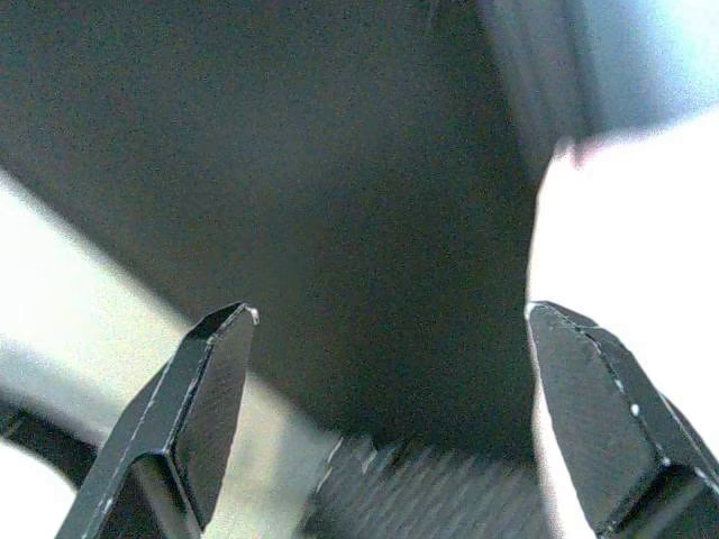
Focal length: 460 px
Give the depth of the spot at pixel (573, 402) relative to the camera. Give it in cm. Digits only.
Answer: 8.9
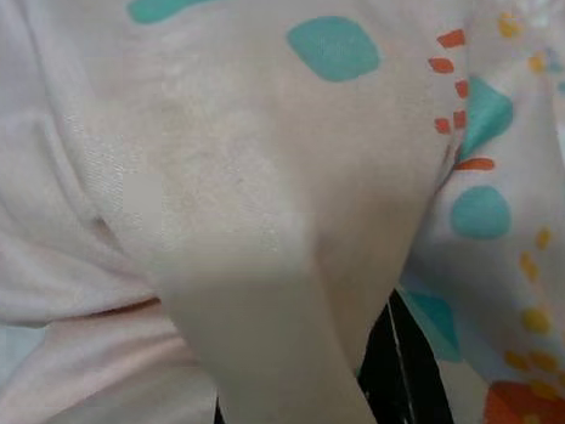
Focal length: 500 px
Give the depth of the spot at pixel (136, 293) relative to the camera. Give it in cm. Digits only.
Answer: 10.8
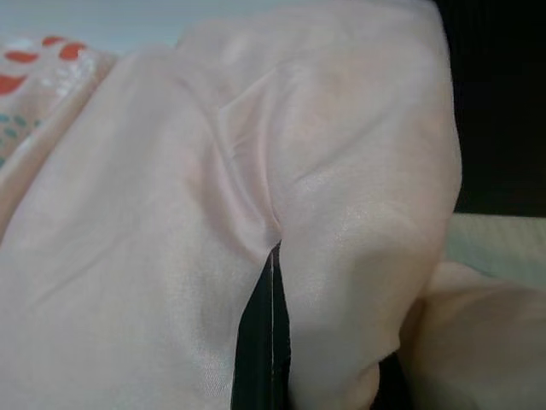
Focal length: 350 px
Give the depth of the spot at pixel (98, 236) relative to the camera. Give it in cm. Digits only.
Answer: 13.5
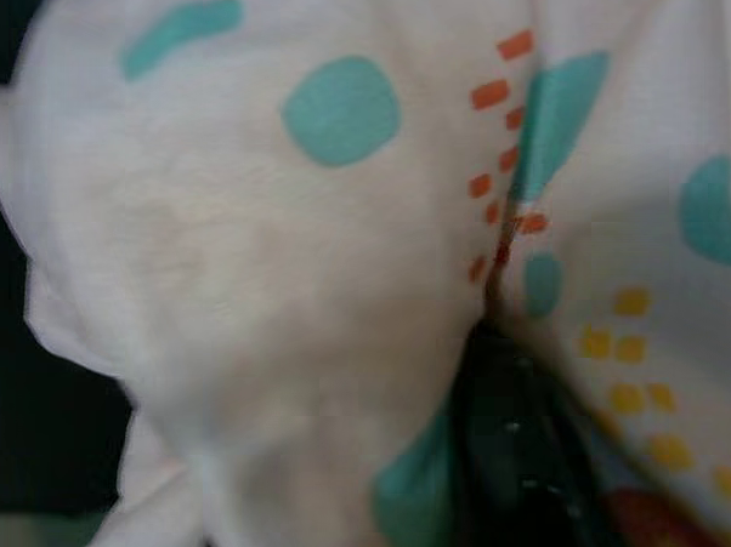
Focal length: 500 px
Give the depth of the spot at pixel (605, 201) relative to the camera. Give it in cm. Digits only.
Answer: 6.8
